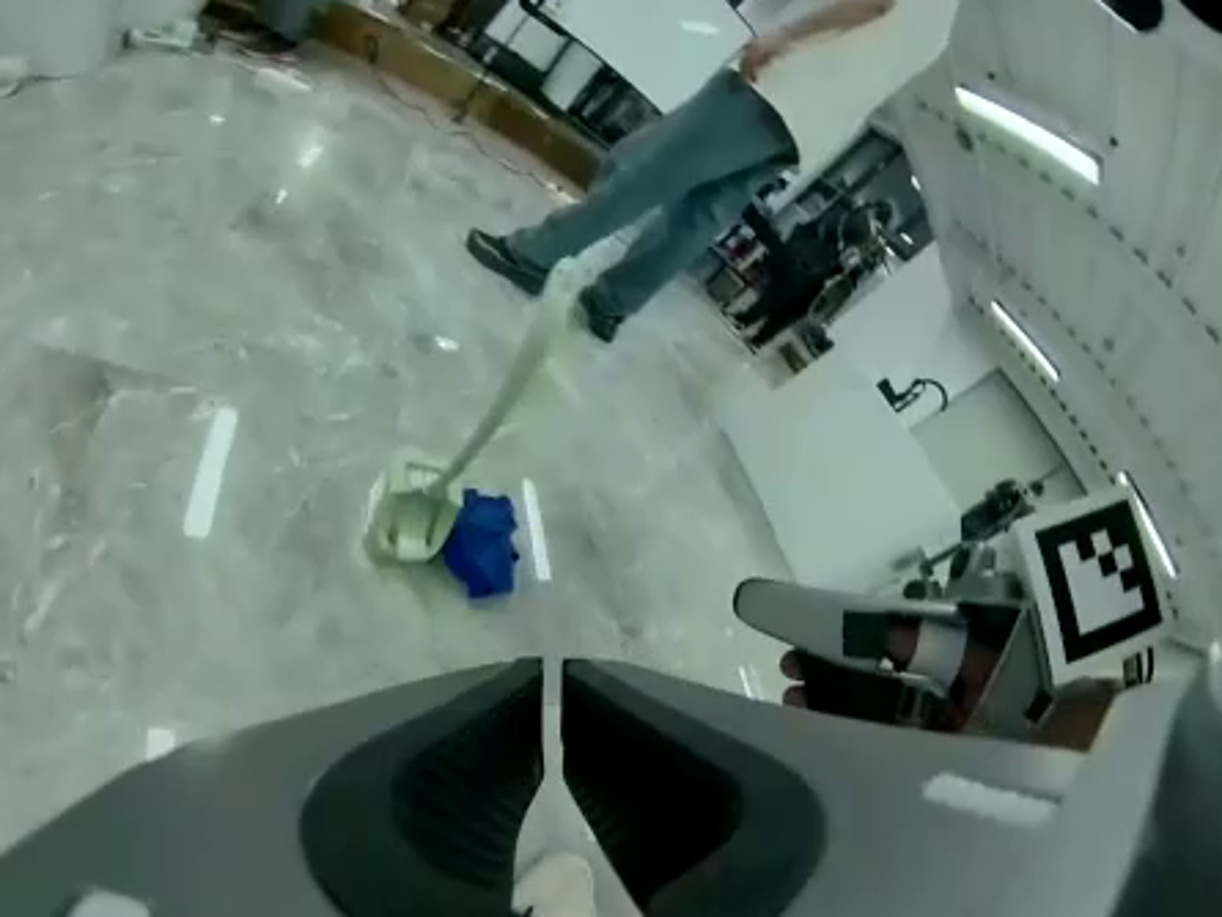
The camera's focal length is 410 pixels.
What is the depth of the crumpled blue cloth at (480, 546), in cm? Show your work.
Physical size ≈ 14.2 cm
Endpoints: (480, 492), (480, 597)
Size in the image = 597 - 492 = 105 px
Distance from the camera = focal length * physical size / size in the image = 410 * 14.2 / 105 = 55.4 cm
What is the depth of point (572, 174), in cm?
277.1
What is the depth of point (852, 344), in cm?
590.2
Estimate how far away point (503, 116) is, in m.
2.360
